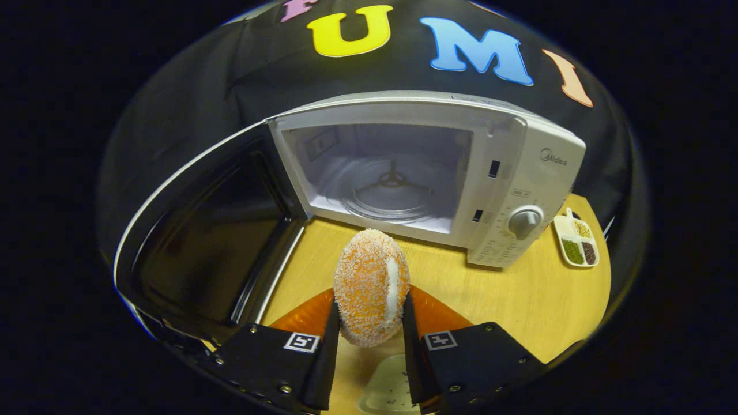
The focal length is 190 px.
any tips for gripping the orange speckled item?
Grip gently so it doesn't get squashed.
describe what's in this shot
A gripper holds an orange, white-speckled oval item in front of an open, empty white microwave on a wooden table, with a small divided dish to the right and colorful letters on a black backdrop.
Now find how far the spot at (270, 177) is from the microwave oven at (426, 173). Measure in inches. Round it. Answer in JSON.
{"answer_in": 12}
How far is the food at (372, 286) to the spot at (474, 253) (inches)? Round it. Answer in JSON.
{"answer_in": 7}
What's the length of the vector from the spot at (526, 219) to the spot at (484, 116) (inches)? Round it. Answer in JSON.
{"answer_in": 5}
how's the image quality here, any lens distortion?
Strong fisheye distortion with dark edges, but the middle of the scene is lit well enough to make out clearly.
